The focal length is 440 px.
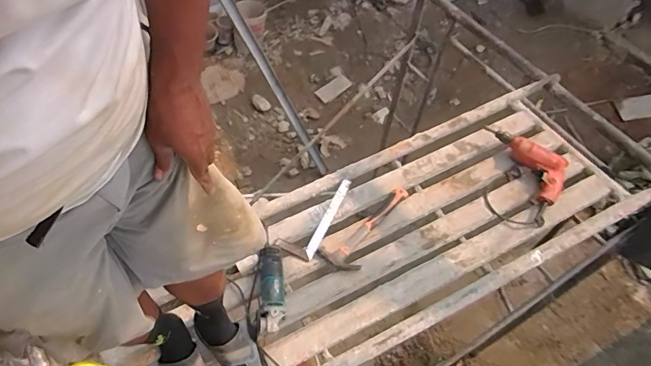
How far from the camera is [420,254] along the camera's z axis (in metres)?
1.232

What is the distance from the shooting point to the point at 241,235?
0.672 m

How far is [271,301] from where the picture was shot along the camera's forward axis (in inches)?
41.81

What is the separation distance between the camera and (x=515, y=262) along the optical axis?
4.038 feet

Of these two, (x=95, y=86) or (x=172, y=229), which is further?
(x=172, y=229)

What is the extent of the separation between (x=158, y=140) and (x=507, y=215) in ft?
3.553

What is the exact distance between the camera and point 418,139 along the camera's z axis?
1.471 meters

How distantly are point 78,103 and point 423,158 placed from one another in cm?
125.6

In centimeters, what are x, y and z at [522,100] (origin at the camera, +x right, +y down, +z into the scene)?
(63.9, -26.8, 160.6)

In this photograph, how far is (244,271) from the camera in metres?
1.149

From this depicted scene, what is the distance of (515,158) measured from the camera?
55.73 inches

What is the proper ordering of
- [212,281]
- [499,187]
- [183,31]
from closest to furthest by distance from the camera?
[183,31], [212,281], [499,187]

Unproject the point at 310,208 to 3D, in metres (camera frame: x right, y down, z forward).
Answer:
(-0.049, 0.077, 1.307)

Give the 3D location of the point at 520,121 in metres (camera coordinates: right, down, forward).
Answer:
(0.612, -0.190, 1.541)

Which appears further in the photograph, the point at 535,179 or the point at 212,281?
the point at 535,179

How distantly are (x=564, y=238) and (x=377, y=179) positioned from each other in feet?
1.684

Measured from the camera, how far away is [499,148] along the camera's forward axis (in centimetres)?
143.7

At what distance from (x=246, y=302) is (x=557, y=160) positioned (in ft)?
3.165

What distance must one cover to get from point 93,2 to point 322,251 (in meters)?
1.014

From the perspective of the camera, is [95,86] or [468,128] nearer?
[95,86]

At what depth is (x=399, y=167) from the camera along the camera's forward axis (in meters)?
1.419

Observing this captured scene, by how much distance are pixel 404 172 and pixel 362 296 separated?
1.425ft

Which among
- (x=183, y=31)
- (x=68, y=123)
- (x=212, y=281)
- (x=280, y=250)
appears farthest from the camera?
(x=280, y=250)
